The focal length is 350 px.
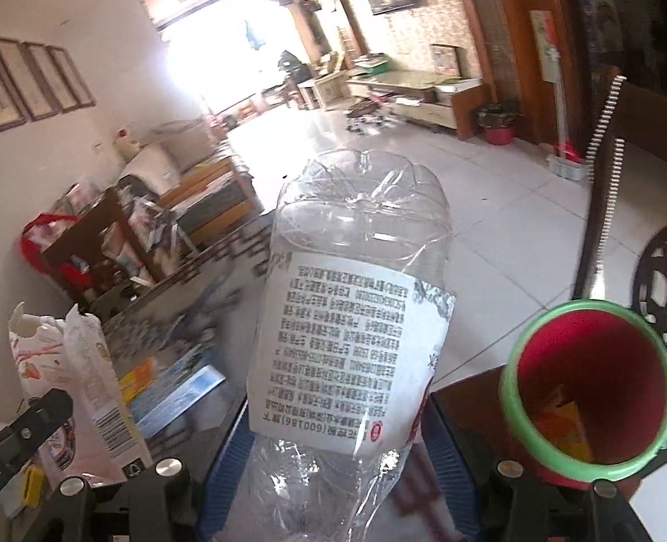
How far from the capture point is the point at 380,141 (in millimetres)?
2860

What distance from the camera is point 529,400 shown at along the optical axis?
471 mm

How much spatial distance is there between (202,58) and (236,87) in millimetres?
790

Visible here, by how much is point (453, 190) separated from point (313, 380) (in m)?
2.03

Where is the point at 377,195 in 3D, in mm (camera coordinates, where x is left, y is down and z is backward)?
(-14, -24, -108)

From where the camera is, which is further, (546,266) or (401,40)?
(401,40)

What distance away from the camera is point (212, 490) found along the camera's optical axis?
0.07m

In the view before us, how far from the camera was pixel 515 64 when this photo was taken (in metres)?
1.73

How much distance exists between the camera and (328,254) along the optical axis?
0.10m

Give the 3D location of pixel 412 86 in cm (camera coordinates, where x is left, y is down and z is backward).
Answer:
(-65.3, -158.6, -259.3)

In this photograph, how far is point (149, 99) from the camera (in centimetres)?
290.1

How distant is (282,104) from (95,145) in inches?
151.94

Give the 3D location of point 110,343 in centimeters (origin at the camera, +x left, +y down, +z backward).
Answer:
(48.3, 14.2, -62.6)

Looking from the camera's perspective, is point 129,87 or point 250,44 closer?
point 129,87

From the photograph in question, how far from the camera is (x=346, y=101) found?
13.700ft

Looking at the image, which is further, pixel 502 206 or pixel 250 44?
pixel 250 44

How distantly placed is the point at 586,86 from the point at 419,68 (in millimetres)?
1749

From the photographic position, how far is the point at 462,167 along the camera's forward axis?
207.9 cm

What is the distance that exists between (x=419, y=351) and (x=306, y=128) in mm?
4244

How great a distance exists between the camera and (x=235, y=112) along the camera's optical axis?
525.4 centimetres

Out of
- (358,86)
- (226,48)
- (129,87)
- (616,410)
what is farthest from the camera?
(226,48)

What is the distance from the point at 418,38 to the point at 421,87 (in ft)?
1.98

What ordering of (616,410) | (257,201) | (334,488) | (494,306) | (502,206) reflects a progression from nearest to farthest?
1. (334,488)
2. (616,410)
3. (494,306)
4. (502,206)
5. (257,201)
